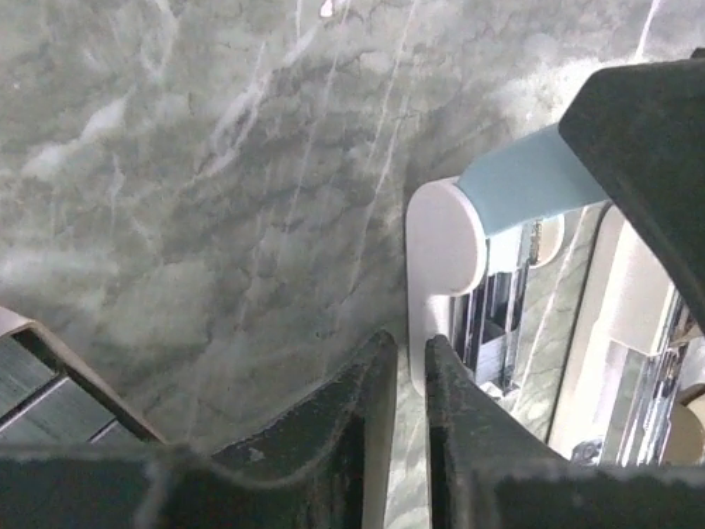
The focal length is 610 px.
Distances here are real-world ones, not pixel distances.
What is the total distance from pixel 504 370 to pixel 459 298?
0.030 meters

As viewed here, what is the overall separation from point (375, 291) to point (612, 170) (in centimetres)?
7.1

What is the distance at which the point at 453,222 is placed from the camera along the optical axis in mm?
127

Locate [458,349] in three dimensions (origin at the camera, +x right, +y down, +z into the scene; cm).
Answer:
(2.6, 2.0, 14.4)

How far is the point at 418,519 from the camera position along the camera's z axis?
0.596 ft

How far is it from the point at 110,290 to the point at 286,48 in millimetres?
55

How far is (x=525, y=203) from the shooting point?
116 mm

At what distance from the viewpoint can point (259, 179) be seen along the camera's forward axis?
12.4cm

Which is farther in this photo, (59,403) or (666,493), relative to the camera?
(59,403)

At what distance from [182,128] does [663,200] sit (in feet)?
0.270

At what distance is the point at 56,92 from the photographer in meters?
0.103

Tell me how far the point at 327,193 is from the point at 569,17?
0.081 m

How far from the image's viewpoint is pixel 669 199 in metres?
0.080

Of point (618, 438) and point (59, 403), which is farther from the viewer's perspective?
point (618, 438)

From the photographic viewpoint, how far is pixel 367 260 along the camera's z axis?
0.469 ft

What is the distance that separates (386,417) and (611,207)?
0.348ft

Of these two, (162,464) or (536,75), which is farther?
(536,75)

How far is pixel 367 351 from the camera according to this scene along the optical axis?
12.7cm

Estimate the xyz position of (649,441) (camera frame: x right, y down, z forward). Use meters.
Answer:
(0.094, 0.056, 0.180)

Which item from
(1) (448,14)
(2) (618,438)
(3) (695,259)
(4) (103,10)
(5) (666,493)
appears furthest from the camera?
(2) (618,438)

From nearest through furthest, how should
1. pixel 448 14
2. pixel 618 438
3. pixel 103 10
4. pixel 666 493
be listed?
pixel 666 493
pixel 103 10
pixel 448 14
pixel 618 438

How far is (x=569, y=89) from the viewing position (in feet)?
0.523

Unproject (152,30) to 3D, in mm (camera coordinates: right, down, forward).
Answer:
(-33, -39, 106)
